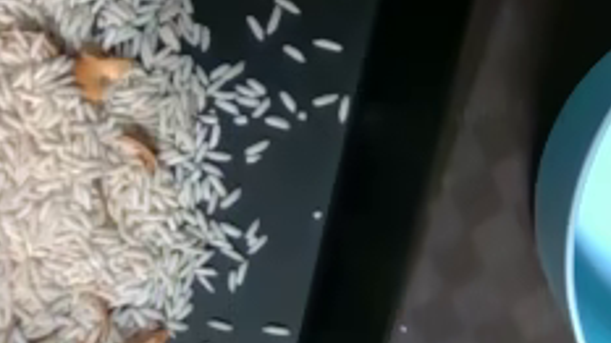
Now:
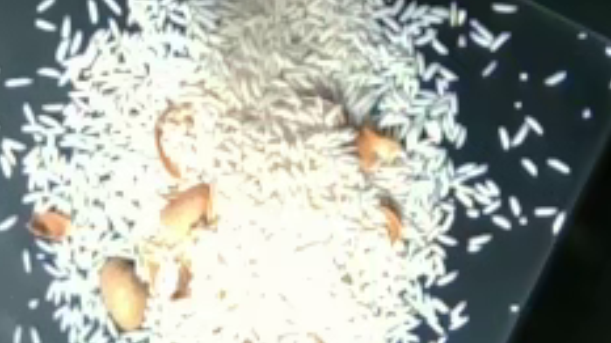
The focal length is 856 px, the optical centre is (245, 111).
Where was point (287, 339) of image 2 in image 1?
[58, 304]
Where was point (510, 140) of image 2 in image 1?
[263, 28]
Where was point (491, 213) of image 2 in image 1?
[262, 115]
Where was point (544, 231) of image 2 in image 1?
[329, 122]
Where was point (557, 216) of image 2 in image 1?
[340, 101]
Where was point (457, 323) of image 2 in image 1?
[256, 245]
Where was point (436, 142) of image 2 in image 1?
[176, 50]
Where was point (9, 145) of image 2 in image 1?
out of view
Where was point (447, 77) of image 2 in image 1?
out of view
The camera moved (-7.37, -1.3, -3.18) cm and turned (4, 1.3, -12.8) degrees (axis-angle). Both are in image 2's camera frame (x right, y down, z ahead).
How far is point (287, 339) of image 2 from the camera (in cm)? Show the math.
In image 1: (58, 304)
Lens distortion: small
Corrected for the turn = (58, 304) rotated by (-4, -1.3, 12.8) degrees = (-11, 319)
Parallax in x = -11 − 287 = -298 px
Pixels from centre = -11 − 245 = -256 px
Depth = (focal length × move right − pixels from centre × move ahead) / parallax = (856 × (-7.37) − (-256) × (-3.18)) / (-298) = (-6308.72 − 814.08) / (-298) = -7122.8 / (-298) = 23.9 cm
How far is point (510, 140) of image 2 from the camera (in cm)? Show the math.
In image 1: (263, 28)
Lens distortion: small
Corrected for the turn = (263, 28) rotated by (-4, -1.3, 12.8) degrees = (255, 91)
Parallax in x = 255 − 510 = -255 px
Pixels from centre = 255 − 245 = 10 px
Depth = (focal length × move right − pixels from centre × move ahead) / parallax = (856 × (-7.37) − 10 × (-3.18)) / (-255) = (-6308.72 − (-31.8)) / (-255) = -6276.92 / (-255) = 24.6 cm
